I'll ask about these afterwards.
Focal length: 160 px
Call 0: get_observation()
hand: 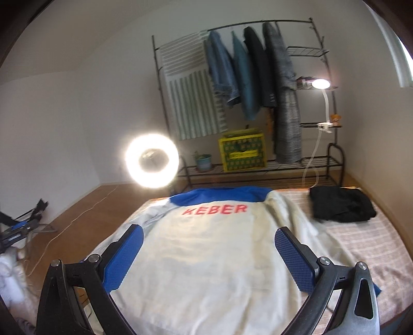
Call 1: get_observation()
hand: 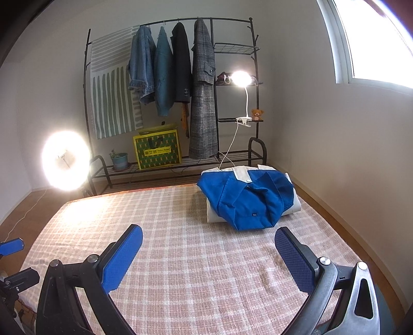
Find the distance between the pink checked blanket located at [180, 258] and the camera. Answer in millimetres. 332 mm
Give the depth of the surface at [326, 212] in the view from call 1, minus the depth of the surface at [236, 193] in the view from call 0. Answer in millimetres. 243 mm
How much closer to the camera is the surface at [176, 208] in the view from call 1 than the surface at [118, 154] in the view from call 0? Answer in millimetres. 1554 mm
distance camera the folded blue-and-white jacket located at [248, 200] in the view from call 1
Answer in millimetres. 477 mm
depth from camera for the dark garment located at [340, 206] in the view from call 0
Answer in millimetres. 436 mm
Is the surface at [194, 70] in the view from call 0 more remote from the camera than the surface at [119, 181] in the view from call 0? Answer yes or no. no
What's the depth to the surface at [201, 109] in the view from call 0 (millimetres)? 1151 mm
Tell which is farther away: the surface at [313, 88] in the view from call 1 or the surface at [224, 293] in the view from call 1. the surface at [313, 88] in the view from call 1
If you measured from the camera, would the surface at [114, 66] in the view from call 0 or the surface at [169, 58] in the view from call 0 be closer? the surface at [169, 58] in the view from call 0
